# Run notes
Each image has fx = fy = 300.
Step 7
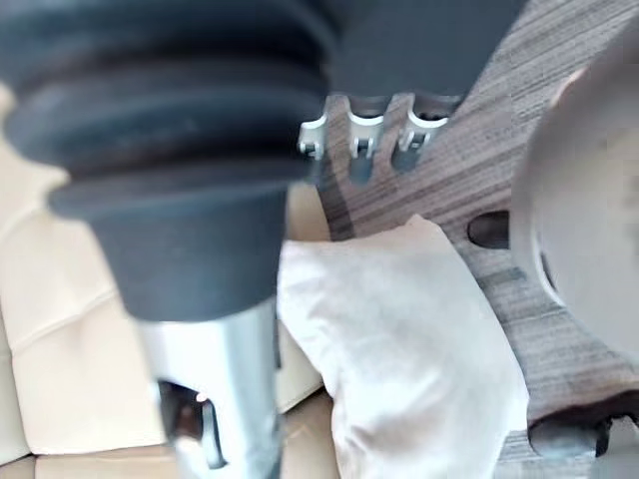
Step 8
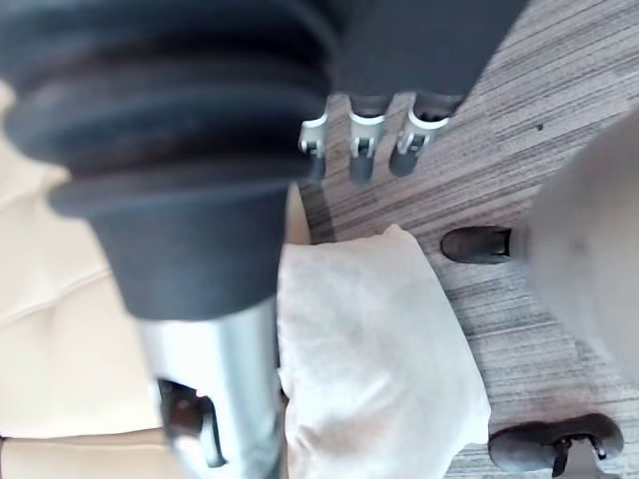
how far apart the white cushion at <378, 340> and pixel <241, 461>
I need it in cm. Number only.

23.6

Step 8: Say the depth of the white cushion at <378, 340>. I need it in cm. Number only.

30.5

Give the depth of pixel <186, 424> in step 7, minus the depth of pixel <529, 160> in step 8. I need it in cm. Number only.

-41.8

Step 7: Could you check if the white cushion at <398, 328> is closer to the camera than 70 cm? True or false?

True

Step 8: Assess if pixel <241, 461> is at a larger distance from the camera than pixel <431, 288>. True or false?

False

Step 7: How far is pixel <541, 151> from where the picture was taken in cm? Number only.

17.1

